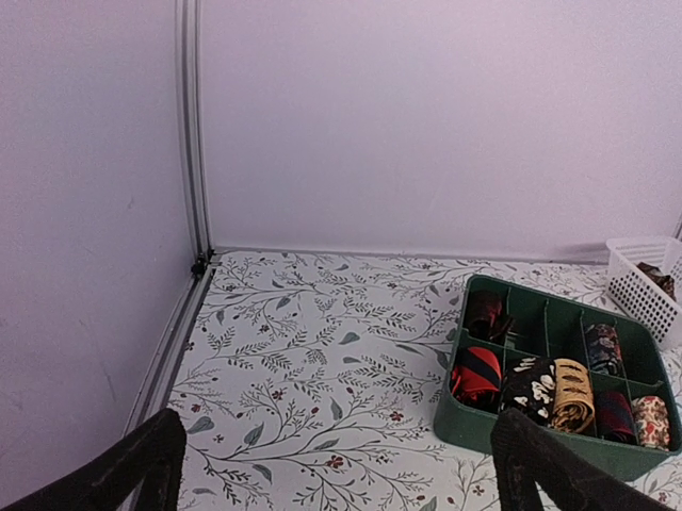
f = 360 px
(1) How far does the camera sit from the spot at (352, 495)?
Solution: 298 millimetres
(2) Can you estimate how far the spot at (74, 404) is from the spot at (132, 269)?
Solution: 190 millimetres
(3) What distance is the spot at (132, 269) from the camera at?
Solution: 413 millimetres
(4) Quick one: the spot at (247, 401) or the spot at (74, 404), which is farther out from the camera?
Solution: the spot at (247, 401)
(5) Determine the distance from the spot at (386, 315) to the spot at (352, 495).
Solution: 277 millimetres
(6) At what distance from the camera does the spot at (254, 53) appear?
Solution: 496 millimetres
